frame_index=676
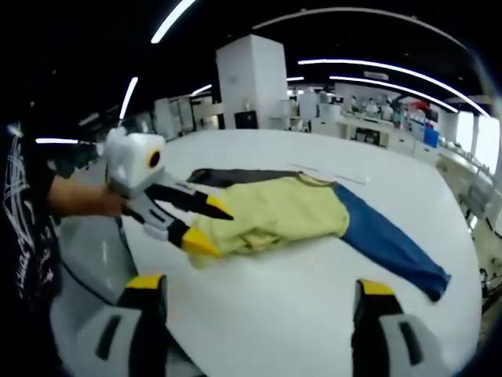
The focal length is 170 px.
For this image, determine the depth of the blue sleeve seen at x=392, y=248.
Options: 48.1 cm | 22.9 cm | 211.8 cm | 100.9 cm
22.9 cm
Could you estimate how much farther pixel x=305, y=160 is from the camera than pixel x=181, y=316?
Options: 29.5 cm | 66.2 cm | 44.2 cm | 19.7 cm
44.2 cm
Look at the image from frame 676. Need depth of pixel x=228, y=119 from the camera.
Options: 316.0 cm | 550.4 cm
316.0 cm
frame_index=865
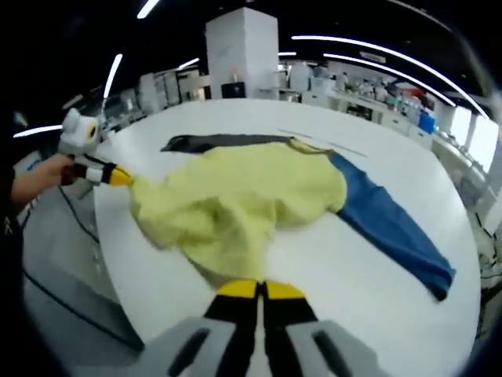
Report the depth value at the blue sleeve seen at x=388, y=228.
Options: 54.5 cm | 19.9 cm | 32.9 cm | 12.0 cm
19.9 cm
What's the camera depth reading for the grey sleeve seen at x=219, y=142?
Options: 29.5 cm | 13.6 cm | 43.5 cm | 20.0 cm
43.5 cm
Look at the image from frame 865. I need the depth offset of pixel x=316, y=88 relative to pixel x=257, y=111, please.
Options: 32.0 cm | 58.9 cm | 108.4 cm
108.4 cm
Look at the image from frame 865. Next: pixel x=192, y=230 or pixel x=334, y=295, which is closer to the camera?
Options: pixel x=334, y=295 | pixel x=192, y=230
pixel x=334, y=295
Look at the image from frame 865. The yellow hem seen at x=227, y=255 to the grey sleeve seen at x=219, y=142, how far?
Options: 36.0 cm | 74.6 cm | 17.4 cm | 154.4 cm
36.0 cm
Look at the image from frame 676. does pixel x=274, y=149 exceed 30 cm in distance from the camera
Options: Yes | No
Yes
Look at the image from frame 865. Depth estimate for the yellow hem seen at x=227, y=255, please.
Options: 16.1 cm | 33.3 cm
16.1 cm
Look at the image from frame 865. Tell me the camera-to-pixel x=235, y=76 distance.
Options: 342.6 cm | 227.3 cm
227.3 cm
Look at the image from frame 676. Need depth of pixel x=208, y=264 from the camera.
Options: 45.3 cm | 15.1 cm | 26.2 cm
26.2 cm
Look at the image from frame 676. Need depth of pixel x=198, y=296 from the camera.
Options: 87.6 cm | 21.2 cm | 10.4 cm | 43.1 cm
21.2 cm
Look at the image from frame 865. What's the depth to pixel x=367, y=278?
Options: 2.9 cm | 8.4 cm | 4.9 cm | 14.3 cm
14.3 cm
